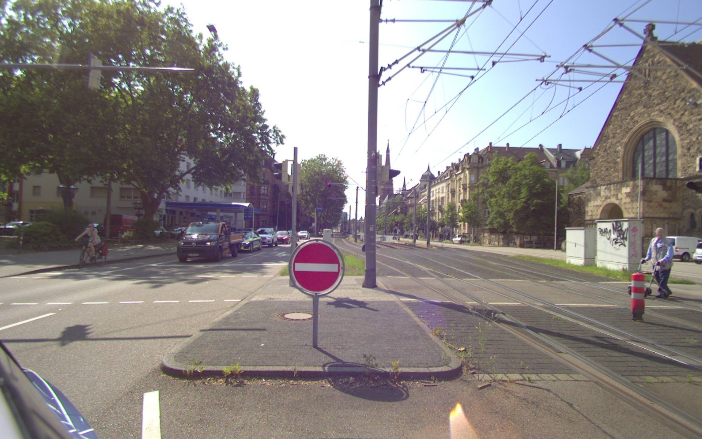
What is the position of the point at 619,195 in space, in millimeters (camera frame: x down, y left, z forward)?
(-2117, -25851, 34459)

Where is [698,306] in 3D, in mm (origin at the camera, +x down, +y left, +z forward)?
(1886, -7756, 8027)

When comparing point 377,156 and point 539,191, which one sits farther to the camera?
point 539,191

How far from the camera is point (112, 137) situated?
1018 inches

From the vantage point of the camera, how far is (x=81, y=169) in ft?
77.6

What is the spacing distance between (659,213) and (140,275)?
39221mm

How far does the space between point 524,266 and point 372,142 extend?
12.3 metres

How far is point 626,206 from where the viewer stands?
1321 inches

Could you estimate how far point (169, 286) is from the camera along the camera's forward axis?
9.47 meters

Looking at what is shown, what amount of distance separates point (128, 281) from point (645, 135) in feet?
151

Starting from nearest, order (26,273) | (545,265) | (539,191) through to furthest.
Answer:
(26,273) < (545,265) < (539,191)

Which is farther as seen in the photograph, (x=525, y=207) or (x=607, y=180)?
(x=525, y=207)

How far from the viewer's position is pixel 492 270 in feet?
49.1

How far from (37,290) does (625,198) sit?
137 ft

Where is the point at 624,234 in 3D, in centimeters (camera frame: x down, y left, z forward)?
(63, -1110, 1451)

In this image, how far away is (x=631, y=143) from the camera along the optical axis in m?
38.0

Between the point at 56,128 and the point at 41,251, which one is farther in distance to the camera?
the point at 56,128

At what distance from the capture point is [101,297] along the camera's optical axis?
8.03 m

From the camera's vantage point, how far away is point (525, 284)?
35.3ft

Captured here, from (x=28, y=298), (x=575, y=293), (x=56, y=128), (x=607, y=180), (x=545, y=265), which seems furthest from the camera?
(x=607, y=180)

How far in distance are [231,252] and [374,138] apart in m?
13.5

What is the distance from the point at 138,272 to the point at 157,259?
7.28m

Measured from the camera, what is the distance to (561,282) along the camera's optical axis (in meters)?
11.5
